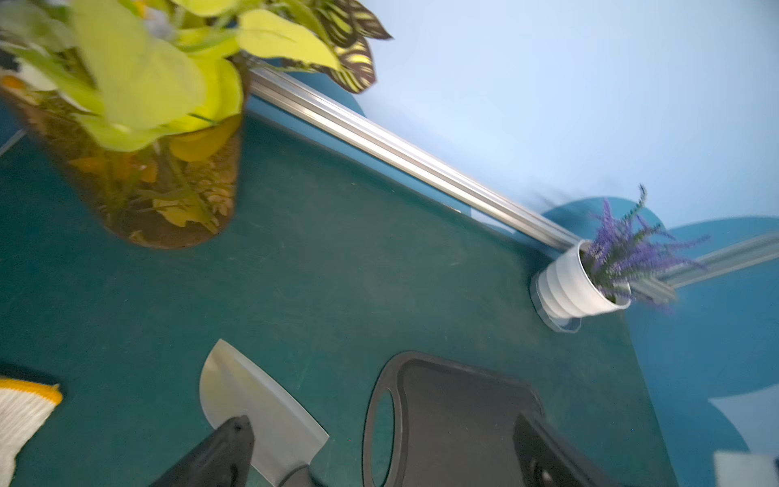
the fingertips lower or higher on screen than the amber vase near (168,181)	lower
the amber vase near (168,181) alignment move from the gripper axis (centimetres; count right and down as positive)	-20, -3
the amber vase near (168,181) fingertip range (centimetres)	28
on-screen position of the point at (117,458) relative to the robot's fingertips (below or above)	below
